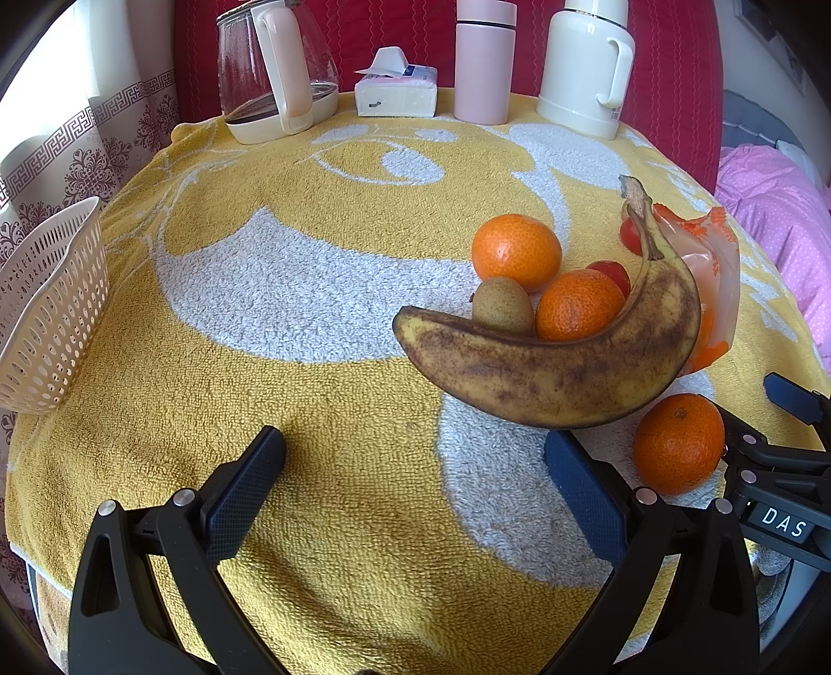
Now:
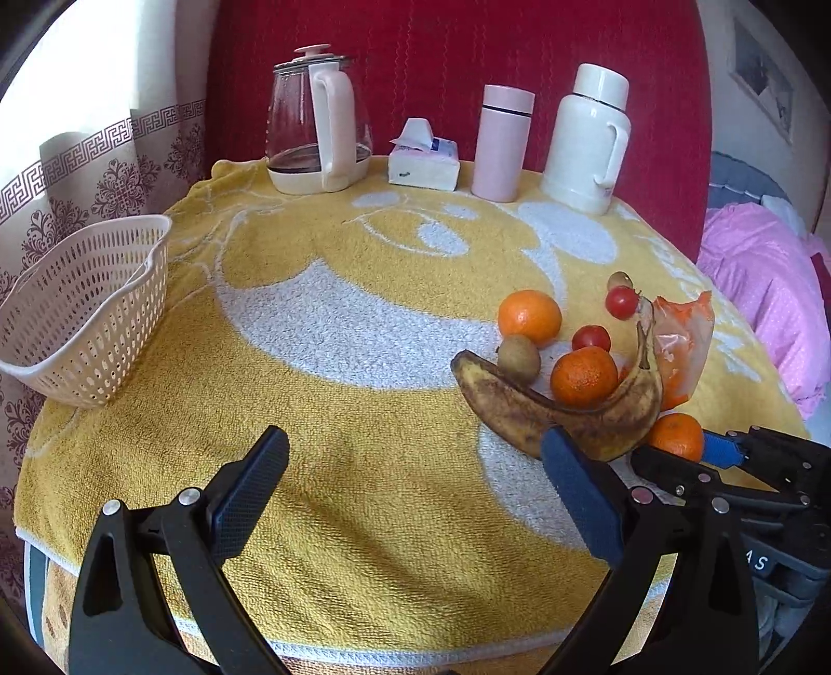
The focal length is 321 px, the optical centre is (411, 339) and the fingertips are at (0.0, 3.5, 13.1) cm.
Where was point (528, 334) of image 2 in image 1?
[515, 275]
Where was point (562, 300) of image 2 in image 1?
[563, 231]
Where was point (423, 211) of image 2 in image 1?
[390, 138]
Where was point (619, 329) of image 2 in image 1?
[638, 267]
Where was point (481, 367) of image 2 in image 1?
[422, 318]
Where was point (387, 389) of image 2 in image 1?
[319, 362]
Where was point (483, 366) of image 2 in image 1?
[425, 317]
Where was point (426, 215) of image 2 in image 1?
[394, 142]
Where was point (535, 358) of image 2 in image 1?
[525, 306]
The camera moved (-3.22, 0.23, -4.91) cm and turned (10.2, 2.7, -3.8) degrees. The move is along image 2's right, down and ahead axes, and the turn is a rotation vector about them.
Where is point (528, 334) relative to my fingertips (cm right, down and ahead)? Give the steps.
In image 1: (515, 275)
Lens distortion: too large to triangulate
Depth ≈ 18.4 cm
Right of the camera ≈ 7.1 cm
Down from the camera ≈ -0.3 cm
From the fingertips = (right, down, depth) − fingertips = (7.1, -0.3, 18.4) − (0.0, 3.5, 13.1) = (7.1, -3.8, 5.3) cm
Between the fingers? no
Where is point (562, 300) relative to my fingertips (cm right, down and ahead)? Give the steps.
In image 1: (563, 231)
Lens distortion: too large to triangulate
Depth ≈ 24.2 cm
Right of the camera ≈ 12.4 cm
Down from the camera ≈ -3.2 cm
From the fingertips = (right, down, depth) − fingertips = (12.4, -3.2, 24.2) − (0.0, 3.5, 13.1) = (12.4, -6.7, 11.1) cm
Between the fingers? no
